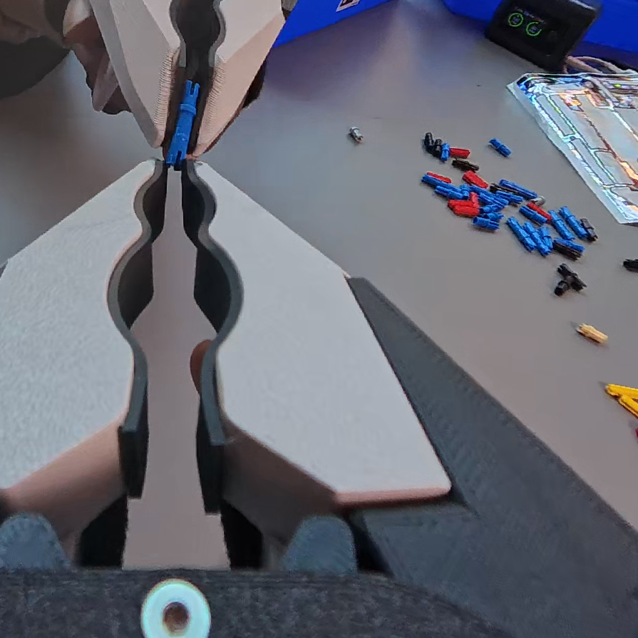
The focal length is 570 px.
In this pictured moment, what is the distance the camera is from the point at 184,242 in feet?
0.883

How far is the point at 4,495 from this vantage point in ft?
0.200

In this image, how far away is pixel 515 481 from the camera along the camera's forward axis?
76mm

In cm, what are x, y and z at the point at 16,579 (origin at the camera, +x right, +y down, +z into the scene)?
(-2.8, 2.3, 5.2)

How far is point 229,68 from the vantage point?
0.147 metres

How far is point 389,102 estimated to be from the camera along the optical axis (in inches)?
16.86

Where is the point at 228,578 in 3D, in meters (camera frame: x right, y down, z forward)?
(-0.009, 0.023, 0.057)

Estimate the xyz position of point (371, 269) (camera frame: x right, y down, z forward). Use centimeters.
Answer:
(2.3, -2.9, 31.0)

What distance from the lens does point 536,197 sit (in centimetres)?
40.6

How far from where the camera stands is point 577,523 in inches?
2.90

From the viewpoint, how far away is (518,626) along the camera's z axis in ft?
0.211

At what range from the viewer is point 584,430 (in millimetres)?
301
